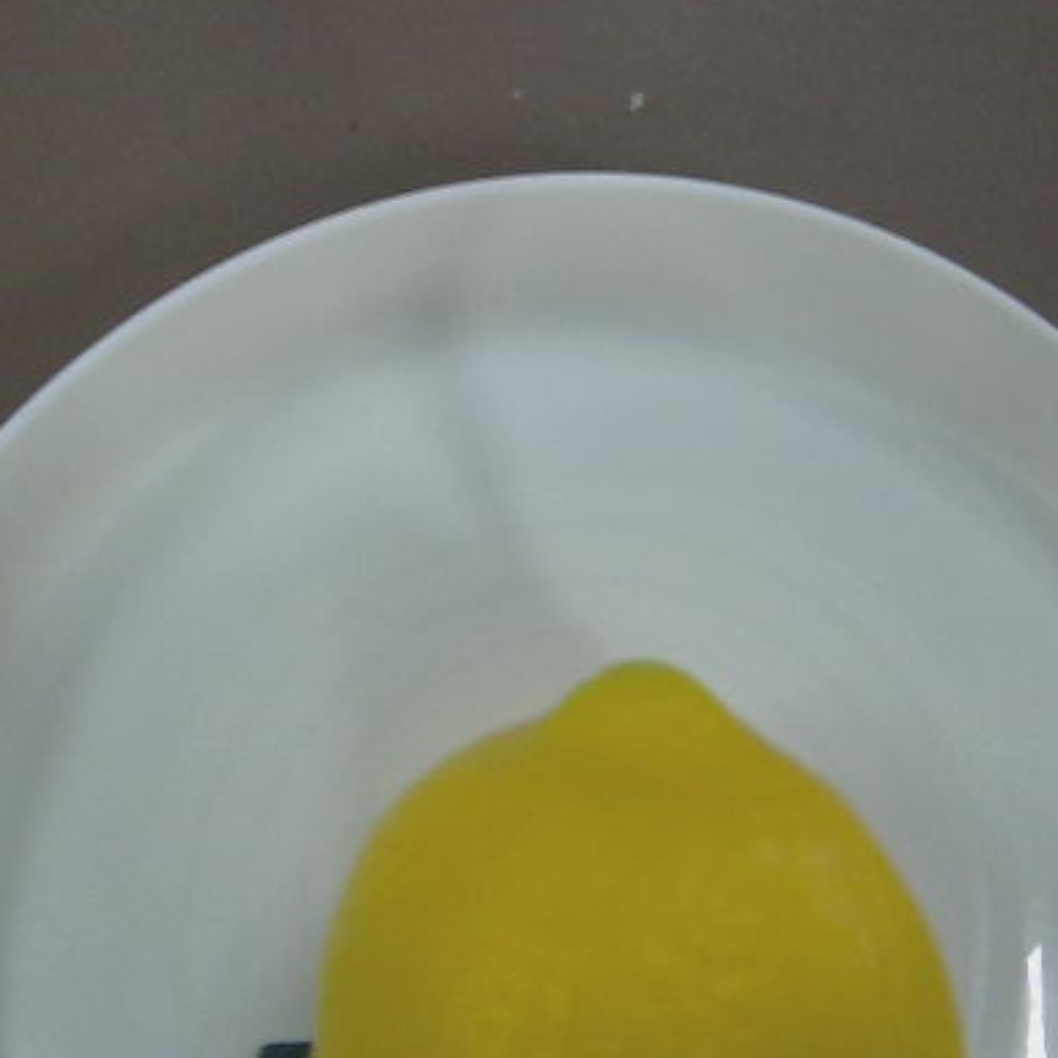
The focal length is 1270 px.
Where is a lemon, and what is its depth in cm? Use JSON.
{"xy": [640, 897], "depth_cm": 13.8}
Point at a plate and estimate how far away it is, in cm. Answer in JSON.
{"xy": [190, 568], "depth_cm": 16.0}
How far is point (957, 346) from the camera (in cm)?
16.6
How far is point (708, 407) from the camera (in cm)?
17.0
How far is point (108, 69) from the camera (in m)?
0.173
